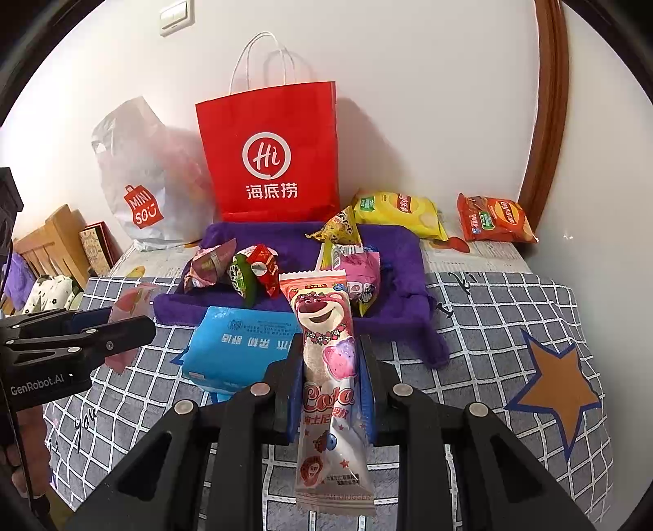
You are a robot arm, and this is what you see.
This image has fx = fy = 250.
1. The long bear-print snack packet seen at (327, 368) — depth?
Maybe 9.9 cm.
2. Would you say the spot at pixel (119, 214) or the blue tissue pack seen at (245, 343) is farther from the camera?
The spot at pixel (119, 214), by depth.
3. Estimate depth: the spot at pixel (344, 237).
Somewhere near 38.4 cm.
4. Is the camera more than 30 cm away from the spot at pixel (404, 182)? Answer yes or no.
yes
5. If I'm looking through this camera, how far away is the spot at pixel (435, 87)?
35.0 cm, roughly.
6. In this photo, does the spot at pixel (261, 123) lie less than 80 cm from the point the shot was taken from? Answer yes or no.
yes
